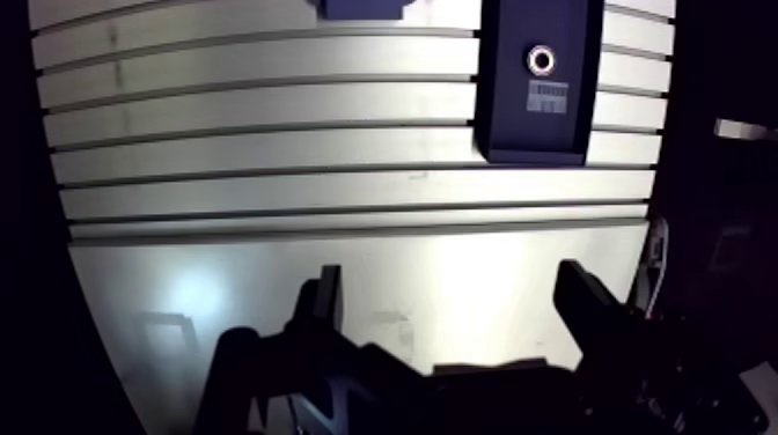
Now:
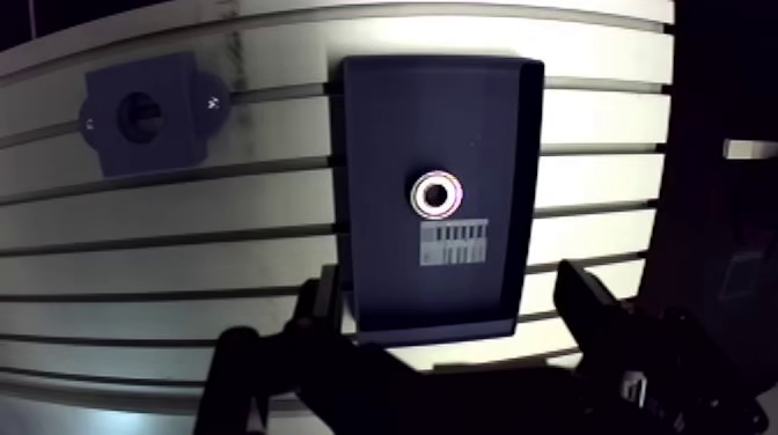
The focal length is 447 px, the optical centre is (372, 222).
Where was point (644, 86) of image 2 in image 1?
[657, 17]
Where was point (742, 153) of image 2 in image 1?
[732, 131]
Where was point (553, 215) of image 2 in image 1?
[608, 92]
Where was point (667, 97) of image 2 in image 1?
[672, 26]
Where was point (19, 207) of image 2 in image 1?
[217, 47]
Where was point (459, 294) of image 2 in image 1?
[548, 135]
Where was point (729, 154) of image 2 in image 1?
[720, 131]
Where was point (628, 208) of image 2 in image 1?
[649, 96]
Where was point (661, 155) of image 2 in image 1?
[668, 63]
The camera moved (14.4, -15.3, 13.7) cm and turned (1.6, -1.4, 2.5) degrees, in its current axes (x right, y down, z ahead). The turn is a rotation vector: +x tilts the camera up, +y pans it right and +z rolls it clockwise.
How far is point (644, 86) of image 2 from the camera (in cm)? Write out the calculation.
In image 1: (657, 17)
Lens distortion: too large to triangulate
Depth by eye ~ 29.5 cm
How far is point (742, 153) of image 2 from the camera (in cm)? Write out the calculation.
In image 1: (732, 131)
Lens distortion: too large to triangulate
Depth by eye ~ 133.3 cm
